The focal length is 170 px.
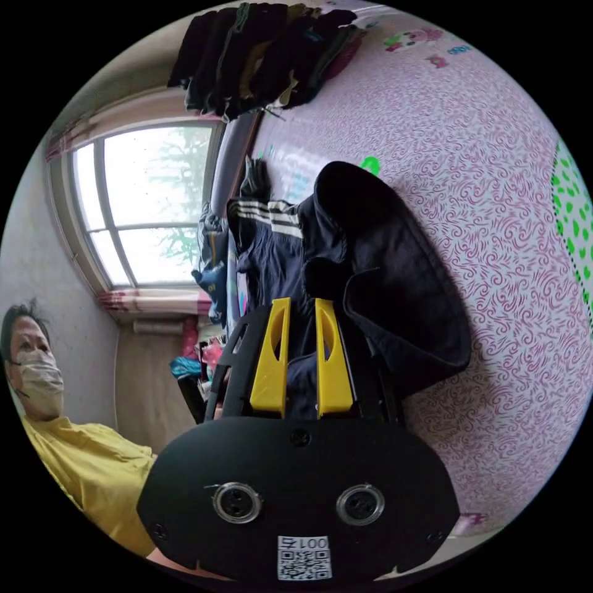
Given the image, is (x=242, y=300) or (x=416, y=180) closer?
(x=416, y=180)

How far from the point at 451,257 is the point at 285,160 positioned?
464 millimetres

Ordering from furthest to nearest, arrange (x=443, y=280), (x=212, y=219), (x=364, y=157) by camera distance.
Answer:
(x=212, y=219) > (x=364, y=157) > (x=443, y=280)

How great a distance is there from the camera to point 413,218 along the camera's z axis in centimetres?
11.3

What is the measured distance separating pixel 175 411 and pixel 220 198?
3.20 meters

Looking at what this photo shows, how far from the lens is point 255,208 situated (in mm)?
477

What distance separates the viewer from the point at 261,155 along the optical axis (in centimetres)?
60.9

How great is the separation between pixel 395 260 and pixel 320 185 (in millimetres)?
92

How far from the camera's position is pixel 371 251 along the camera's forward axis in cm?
14.3

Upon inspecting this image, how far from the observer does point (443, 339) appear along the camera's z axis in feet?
0.30

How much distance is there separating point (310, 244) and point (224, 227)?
4.600 feet

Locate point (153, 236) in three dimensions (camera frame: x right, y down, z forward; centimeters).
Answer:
(-194.7, -87.2, 174.3)

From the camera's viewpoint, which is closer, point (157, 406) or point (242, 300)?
point (242, 300)

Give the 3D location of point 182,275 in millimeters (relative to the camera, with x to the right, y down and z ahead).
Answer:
(-1901, -434, 2442)

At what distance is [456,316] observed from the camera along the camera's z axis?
0.09 metres

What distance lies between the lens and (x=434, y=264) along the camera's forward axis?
9.9 centimetres

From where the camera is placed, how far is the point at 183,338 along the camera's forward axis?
2664mm

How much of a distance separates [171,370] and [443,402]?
3.14m

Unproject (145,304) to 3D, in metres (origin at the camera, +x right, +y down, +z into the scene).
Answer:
(-2.386, 0.041, 2.079)

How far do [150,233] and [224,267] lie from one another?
148.2 centimetres

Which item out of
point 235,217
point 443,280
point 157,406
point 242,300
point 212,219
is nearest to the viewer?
point 443,280

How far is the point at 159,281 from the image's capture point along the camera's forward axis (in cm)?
230.2

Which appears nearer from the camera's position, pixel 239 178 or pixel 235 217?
pixel 235 217
